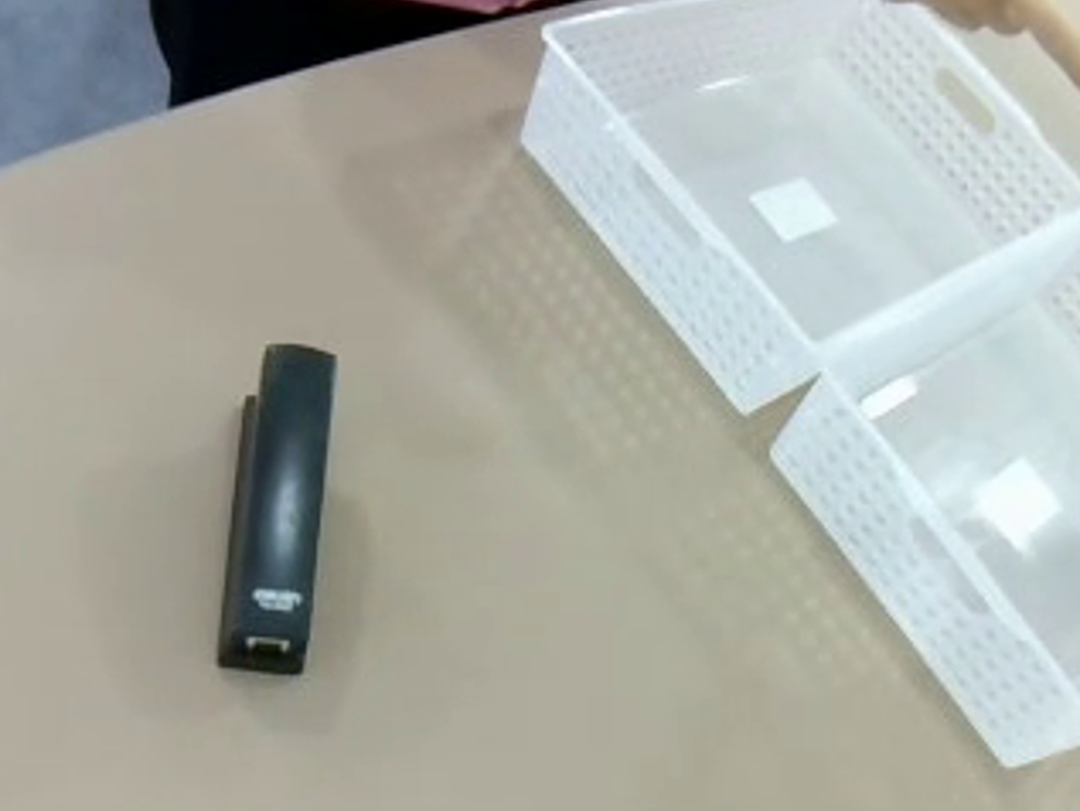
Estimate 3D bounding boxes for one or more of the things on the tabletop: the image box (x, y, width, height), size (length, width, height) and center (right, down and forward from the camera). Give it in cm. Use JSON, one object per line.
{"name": "black stapler", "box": [218, 344, 119, 331], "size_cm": [11.4, 3.3, 6.0], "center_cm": [-10.0, 4.3, 45.1]}

